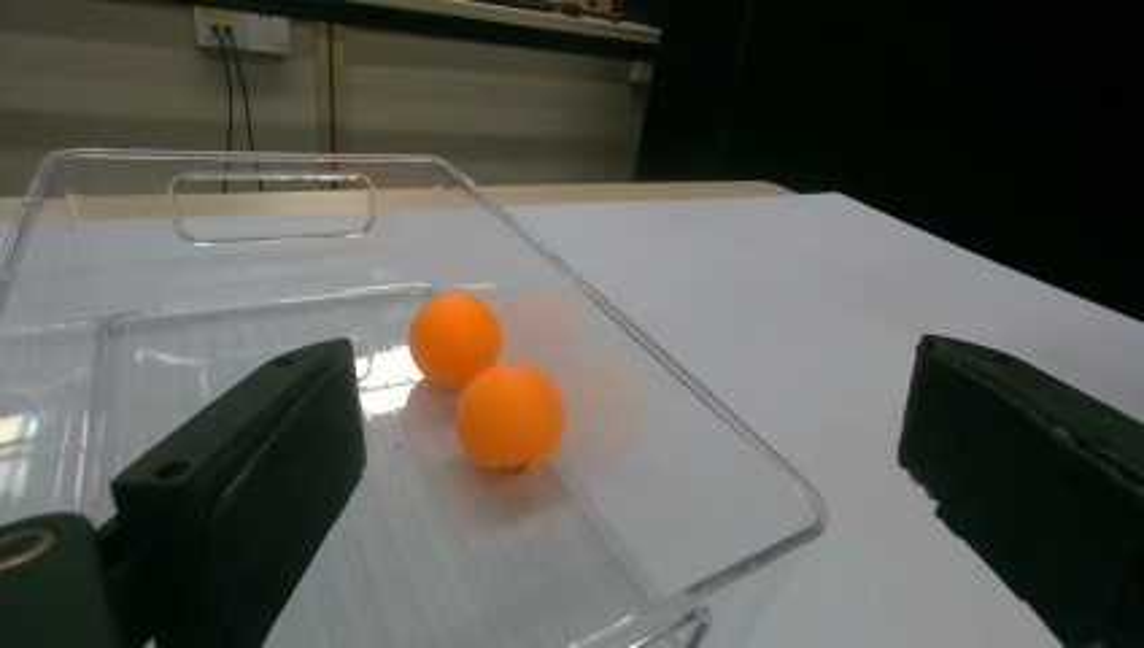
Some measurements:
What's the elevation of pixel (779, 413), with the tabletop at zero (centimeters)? About 0.0 cm
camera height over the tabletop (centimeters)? About 17.6 cm
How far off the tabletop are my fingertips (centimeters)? About 11.2 cm
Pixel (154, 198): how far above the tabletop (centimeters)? About 5.8 cm
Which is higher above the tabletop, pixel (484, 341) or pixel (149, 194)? Pixel (149, 194)
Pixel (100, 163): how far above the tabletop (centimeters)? About 7.4 cm
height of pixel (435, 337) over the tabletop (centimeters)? About 3.8 cm
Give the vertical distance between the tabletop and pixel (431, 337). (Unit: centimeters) About 3.7 cm
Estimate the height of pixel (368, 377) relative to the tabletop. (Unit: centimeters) About 0.0 cm
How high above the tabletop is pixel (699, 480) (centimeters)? About 5.6 cm
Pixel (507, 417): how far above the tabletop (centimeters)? About 3.7 cm
